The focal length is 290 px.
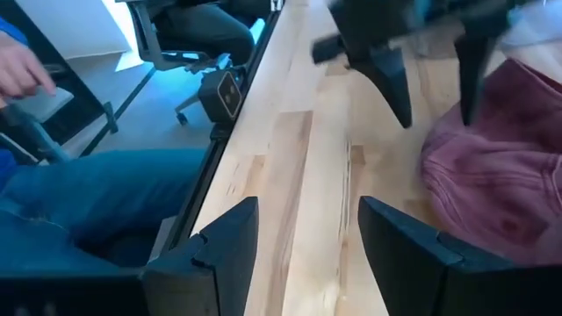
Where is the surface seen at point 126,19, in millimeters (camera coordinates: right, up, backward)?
(-1456, 1280, -2582)

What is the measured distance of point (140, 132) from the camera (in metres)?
1.845

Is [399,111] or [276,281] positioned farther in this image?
[399,111]

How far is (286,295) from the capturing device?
8.13 inches

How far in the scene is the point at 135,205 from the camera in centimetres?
61.6

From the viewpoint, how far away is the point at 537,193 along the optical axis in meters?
0.205

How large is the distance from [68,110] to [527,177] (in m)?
2.317

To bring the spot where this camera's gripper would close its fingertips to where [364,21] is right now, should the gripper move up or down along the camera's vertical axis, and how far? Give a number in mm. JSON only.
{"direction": "up", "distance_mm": 101}

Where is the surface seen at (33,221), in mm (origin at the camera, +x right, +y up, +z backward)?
(-489, -122, -548)

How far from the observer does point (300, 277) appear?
21.3 cm

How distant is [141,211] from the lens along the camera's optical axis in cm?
62.2

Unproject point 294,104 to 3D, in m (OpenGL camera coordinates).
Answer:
(0.012, 0.067, -0.353)

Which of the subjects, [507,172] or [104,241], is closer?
[507,172]

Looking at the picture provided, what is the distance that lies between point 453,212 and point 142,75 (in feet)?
8.723

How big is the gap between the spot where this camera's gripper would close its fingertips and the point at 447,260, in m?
0.055

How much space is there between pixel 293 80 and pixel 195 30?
40.36 inches

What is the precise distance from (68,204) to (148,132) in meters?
1.341

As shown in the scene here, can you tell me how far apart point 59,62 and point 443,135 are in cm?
226.9

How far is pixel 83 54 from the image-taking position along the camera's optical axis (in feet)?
9.214

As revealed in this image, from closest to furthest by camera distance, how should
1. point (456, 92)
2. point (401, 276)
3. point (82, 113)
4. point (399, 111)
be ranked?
point (401, 276) → point (399, 111) → point (456, 92) → point (82, 113)

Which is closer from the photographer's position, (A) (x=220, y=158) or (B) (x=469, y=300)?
(B) (x=469, y=300)

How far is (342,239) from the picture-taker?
0.226m

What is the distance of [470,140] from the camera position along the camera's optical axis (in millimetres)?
240

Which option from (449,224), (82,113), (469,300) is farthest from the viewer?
(82,113)

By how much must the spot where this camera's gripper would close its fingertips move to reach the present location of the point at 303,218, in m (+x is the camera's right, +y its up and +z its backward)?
(0.006, -0.032, -0.136)

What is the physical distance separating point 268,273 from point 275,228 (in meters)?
0.038

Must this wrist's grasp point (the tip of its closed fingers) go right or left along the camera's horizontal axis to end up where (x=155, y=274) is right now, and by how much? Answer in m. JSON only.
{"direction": "left", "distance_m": 0.027}
